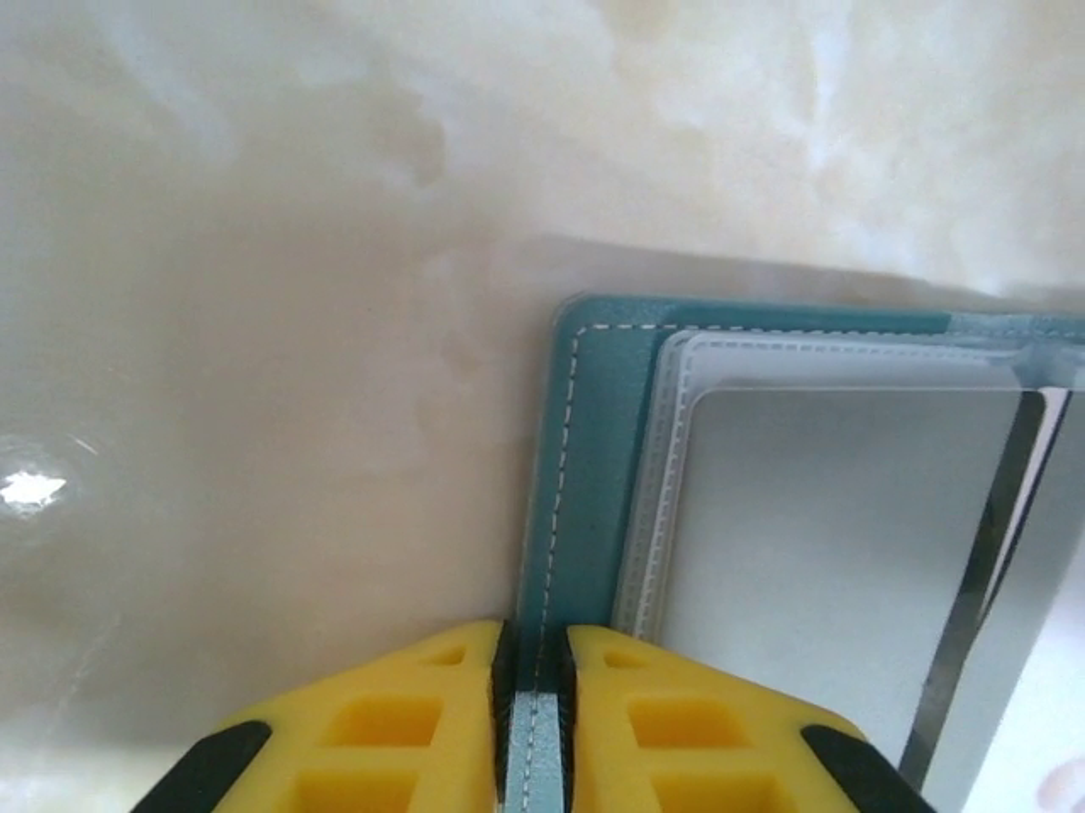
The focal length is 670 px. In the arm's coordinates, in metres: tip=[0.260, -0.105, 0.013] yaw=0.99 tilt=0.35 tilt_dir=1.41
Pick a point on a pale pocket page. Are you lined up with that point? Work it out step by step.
Pale pocket page: at (680, 439)
Where the gripper would land: (537, 655)
Error right in the image: about 0.019 m
Error up in the image: about 0.031 m
Image right, in the arm's axes = (cos(yaw), sin(yaw)) = (cos(0.99), sin(0.99)) = (0.549, 0.836)
Image up, in the arm's axes = (-sin(yaw), cos(yaw)) = (-0.836, 0.549)
Move = error right * image right + error up * image up = 0.019 * (0.549, 0.836) + 0.031 * (-0.836, 0.549) = (-0.015, 0.033) m
Target = tip + move = (0.260, -0.105) + (-0.015, 0.033) = (0.245, -0.072) m
Distance to move = sqrt((-0.015)^2 + 0.033^2) = 0.036 m
Lined up (within 0.02 m)? 0.036 >= 0.02, so no
